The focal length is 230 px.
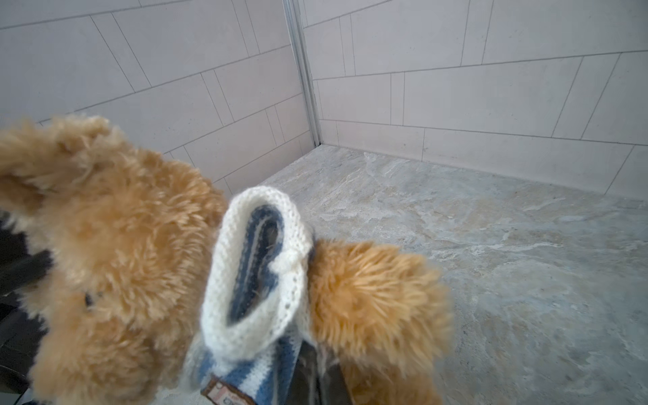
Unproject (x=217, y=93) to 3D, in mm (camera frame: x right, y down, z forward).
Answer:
(-264, -323, 634)

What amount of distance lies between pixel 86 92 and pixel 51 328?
1.928 ft

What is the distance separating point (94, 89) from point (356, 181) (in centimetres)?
60.7

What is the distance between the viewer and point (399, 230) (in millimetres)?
434

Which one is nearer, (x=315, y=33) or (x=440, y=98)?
(x=440, y=98)

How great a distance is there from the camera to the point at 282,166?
2.740ft

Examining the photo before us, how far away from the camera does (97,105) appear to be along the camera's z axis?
49.0 centimetres

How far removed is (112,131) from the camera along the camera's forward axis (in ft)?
0.353

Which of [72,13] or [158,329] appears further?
[72,13]

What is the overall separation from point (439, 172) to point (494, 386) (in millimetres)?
421

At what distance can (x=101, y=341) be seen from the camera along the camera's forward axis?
0.093m

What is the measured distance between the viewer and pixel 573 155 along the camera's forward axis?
41.6cm

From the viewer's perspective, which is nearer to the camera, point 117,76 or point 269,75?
point 117,76

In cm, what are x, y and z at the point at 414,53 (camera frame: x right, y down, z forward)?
(23.3, -34.9, 51.9)

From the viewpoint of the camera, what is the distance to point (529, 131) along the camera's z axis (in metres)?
0.443

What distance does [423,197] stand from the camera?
0.490 m

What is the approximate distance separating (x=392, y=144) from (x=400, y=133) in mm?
40
